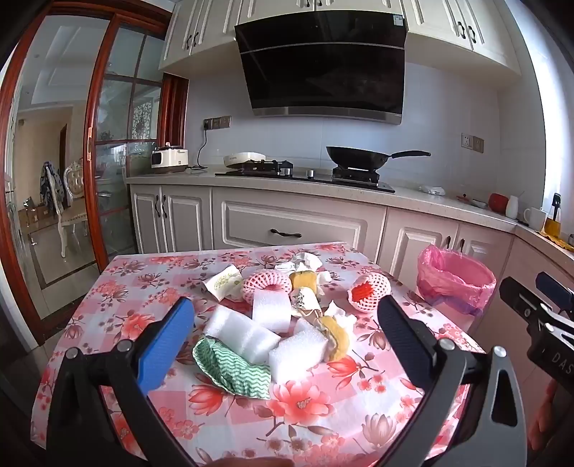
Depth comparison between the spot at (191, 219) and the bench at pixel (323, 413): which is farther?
The spot at (191, 219)
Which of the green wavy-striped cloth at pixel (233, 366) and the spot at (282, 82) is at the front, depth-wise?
The green wavy-striped cloth at pixel (233, 366)
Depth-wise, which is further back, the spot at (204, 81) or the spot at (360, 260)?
The spot at (204, 81)
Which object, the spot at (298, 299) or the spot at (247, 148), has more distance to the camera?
The spot at (247, 148)
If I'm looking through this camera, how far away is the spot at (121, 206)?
Around 136.8cm
